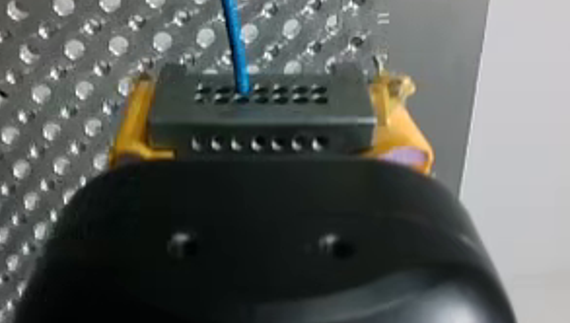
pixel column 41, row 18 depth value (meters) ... 0.25
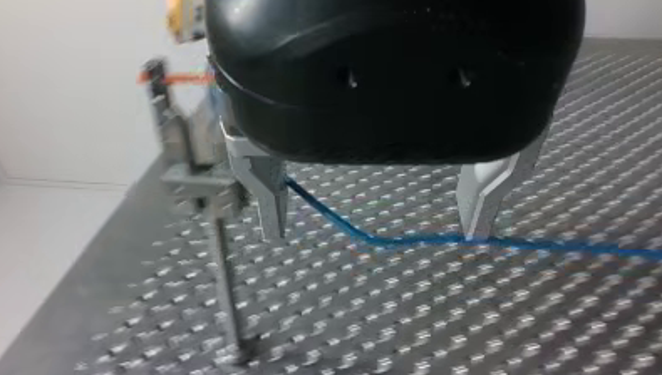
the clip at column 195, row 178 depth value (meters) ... 0.21
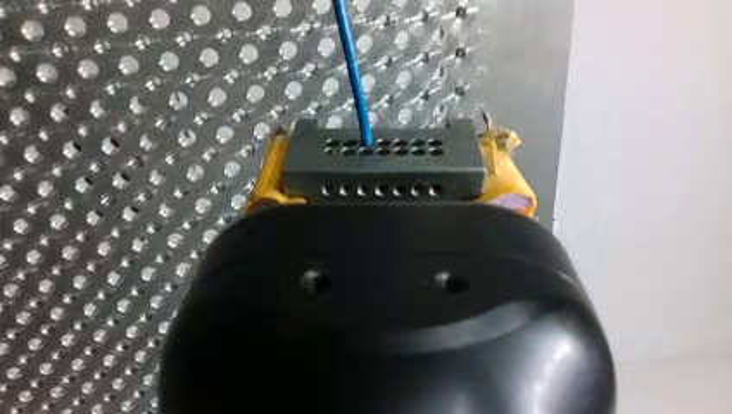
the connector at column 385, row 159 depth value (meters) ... 0.13
